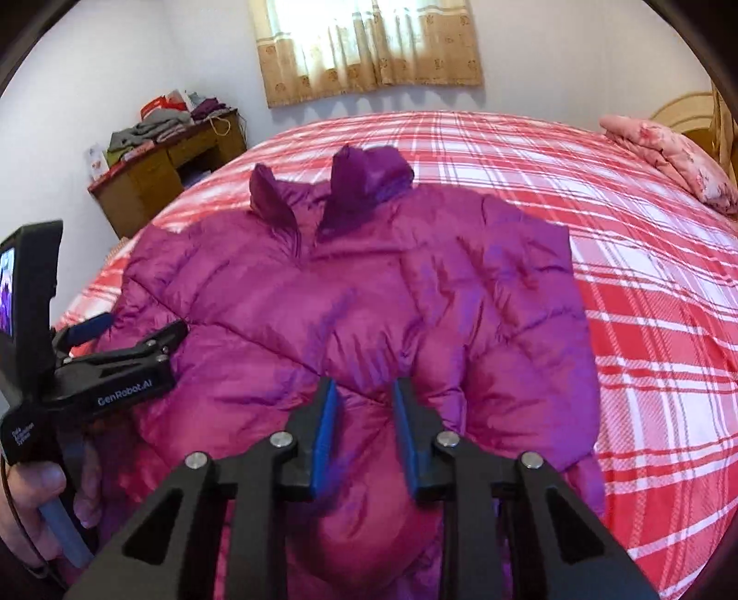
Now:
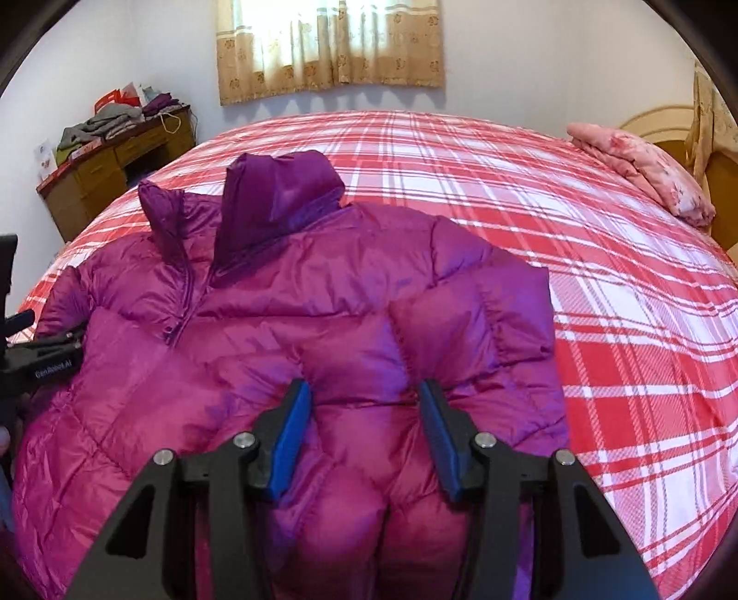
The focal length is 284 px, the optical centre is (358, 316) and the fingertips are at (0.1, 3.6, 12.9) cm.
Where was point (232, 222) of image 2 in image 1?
[337, 194]
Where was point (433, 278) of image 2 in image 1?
[485, 227]
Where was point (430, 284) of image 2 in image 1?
[483, 234]
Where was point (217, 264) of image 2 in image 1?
[323, 225]
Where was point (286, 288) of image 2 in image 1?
[383, 238]
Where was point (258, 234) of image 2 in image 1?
[355, 204]
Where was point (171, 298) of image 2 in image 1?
[284, 251]
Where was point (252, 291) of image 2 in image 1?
[356, 242]
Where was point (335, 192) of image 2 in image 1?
[407, 176]
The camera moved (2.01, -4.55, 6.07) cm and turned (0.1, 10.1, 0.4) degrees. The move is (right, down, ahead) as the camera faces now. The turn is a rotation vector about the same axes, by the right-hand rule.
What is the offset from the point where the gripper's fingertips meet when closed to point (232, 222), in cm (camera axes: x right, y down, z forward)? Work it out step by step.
In image 1: (337, 194)
Lens distortion: too large to triangulate
Depth by eye: about 15.1 cm
Right of the camera: about -7.5 cm
Down from the camera: about -5.6 cm
From the fingertips = (right, down, depth) - fingertips = (-7.5, -5.6, 15.1) - (0.1, 3.6, 12.9) = (-7.6, -9.2, 2.2) cm
Between the fingers? no
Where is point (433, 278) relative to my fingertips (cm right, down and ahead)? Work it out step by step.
In image 1: (485, 227)
Lens distortion: too large to triangulate
Depth by eye: about 15.0 cm
Right of the camera: about 4.1 cm
Down from the camera: about -2.1 cm
From the fingertips = (right, down, depth) - fingertips = (4.1, -2.1, 15.0) - (0.1, 3.6, 12.9) = (4.0, -5.7, 2.1) cm
Between the fingers? no
